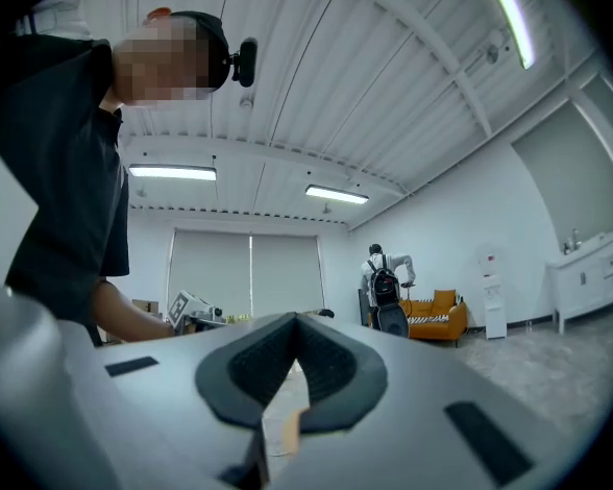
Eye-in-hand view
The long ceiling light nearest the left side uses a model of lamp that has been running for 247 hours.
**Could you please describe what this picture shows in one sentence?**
A wide-angle view from a gripper in a bright, white-walled room, with a person in dark clothing close by on the left and another person near some furniture in the background.

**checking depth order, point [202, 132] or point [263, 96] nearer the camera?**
point [263, 96]

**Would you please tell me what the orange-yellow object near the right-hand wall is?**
A sofa.

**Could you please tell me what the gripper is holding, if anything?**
Nothing that can be clearly seen.

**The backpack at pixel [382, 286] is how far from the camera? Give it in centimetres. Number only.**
178

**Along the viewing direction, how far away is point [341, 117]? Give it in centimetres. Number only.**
147

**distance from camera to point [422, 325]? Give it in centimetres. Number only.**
200

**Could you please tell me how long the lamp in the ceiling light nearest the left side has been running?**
247 hours.

